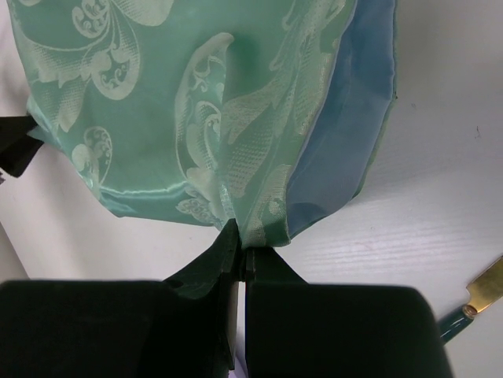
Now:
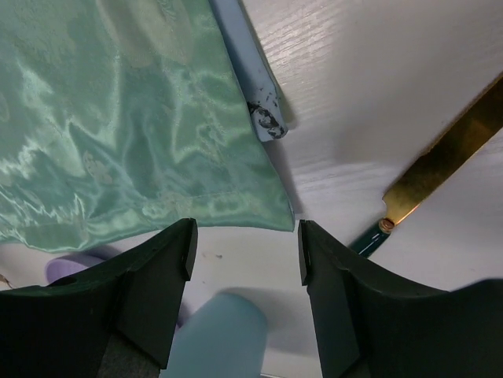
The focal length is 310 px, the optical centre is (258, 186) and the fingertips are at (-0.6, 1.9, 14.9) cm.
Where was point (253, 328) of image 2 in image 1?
out of view
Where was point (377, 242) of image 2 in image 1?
[460, 326]
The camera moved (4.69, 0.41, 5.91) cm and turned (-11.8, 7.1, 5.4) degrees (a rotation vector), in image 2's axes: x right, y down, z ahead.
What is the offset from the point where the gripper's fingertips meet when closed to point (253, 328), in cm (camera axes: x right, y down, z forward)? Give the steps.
Match in image 1: out of view, so can't triangulate
Depth by eye ≈ 25.1 cm
Right of the camera = (x - centre x) · depth / focal length = (253 - 258) · 25.1 / 310 = -0.4 cm
Down from the camera = (y - centre y) · depth / focal length = (328 - 186) · 25.1 / 310 = 11.5 cm
From the fingertips = (right, down, depth) - fingertips = (-0.4, 11.5, 25.1) - (-0.6, 1.9, 14.9) = (0.2, 9.6, 10.2) cm
Would the fingertips close on that exact spot? no
